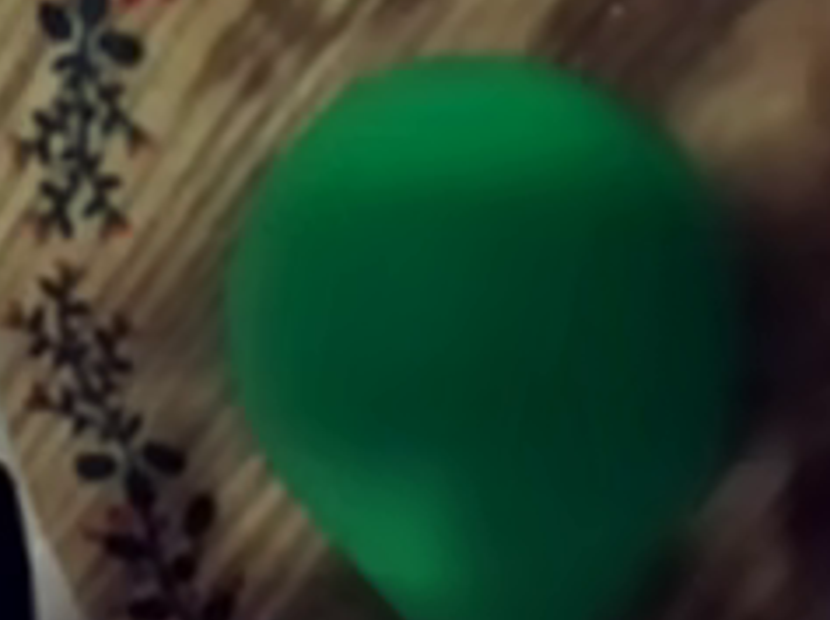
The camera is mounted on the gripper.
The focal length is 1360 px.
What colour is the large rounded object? Green
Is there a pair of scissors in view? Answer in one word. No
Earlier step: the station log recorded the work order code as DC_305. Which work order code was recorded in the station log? The recorded work order code was DC_305.
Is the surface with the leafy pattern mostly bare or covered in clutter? Mostly bare
Can the hand, opened 3.4 cm, get around the item at pixel x=481, y=355? Write 1 for yes and 0 for no. 0
